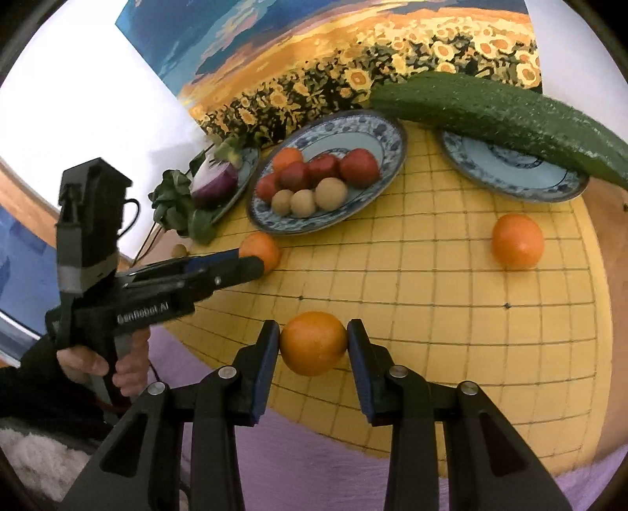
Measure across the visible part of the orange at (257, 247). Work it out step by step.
Actual span ≈ 3.5 cm
Opposite edges: (245, 239), (279, 263)
Span in pixels = √((279 - 245)² + (263 - 239)²) = 42 px
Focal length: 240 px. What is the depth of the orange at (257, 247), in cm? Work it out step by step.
Depth = focal length · actual span / span in pixels = 240 · 3.5 / 42 = 20.0 cm
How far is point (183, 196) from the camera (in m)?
0.27
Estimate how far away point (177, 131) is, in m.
0.36
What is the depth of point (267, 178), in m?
0.22
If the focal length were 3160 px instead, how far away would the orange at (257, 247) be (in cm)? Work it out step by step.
Depth = focal length · actual span / span in pixels = 3160 · 3.5 / 42 = 263.3 cm
